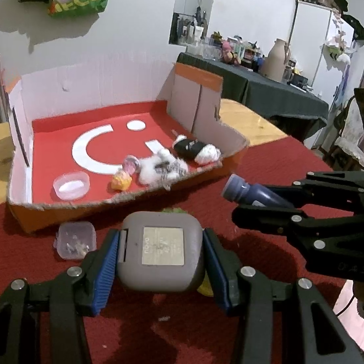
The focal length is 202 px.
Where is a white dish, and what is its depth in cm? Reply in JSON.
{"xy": [71, 184], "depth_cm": 21.4}
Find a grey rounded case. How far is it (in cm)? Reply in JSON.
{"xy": [159, 251], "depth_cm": 10.3}
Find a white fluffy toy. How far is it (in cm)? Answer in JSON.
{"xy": [162, 169], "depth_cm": 23.3}
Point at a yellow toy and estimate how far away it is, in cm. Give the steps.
Location: (121, 181)
Opposite edges: (116, 191), (126, 173)
Apparent span = √((126 − 116)² + (191 − 173)²) = 21 px
True span ≈ 2.2 cm
Depth = focal length × true span ÷ apparent span = 202 × 2.2 ÷ 21 = 21.2 cm
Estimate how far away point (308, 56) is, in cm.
125.7
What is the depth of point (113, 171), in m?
0.247
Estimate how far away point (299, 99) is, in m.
1.022
